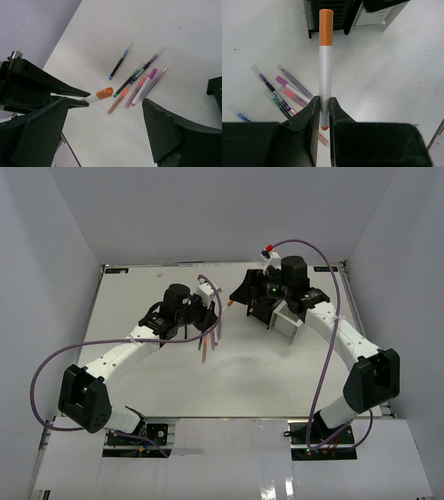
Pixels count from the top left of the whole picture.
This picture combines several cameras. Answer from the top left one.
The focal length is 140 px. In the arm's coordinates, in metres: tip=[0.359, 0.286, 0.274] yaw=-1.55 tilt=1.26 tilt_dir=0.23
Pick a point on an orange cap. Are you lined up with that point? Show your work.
Orange cap: at (104, 92)
Spot straight below the gripper: (161, 116)
Offset right in the picture ≈ -0.017 m
Offset up in the picture ≈ 0.016 m
Picture right, in the arm's axes = (cos(yaw), sin(yaw)) = (cos(-1.55), sin(-1.55)) = (0.021, -1.000)
Picture up, in the arm's axes = (-sin(yaw), cos(yaw)) = (1.000, 0.021)
Move = offset right * picture right + offset up * picture up = -0.017 * (0.021, -1.000) + 0.016 * (1.000, 0.021) = (0.016, 0.017) m
Goal = tip + move = (0.359, 0.286) + (0.016, 0.017) = (0.375, 0.303) m
Distance to move = sqrt(0.016^2 + 0.017^2) = 0.023 m
Lined up (within 0.02 m)? 0.023 >= 0.02, so no
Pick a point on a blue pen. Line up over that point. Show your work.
Blue pen: at (119, 64)
Spot straight below the gripper: (161, 116)
Offset right in the picture ≈ -0.113 m
Offset up in the picture ≈ 0.174 m
Picture right, in the arm's axes = (cos(yaw), sin(yaw)) = (cos(-1.55), sin(-1.55)) = (0.021, -1.000)
Picture up, in the arm's axes = (-sin(yaw), cos(yaw)) = (1.000, 0.021)
Move = offset right * picture right + offset up * picture up = -0.113 * (0.021, -1.000) + 0.174 * (1.000, 0.021) = (0.172, 0.117) m
Goal = tip + move = (0.359, 0.286) + (0.172, 0.117) = (0.531, 0.403) m
Distance to move = sqrt(0.172^2 + 0.117^2) = 0.208 m
Lined up before moving (within 0.02 m)? 0.208 >= 0.02, so no
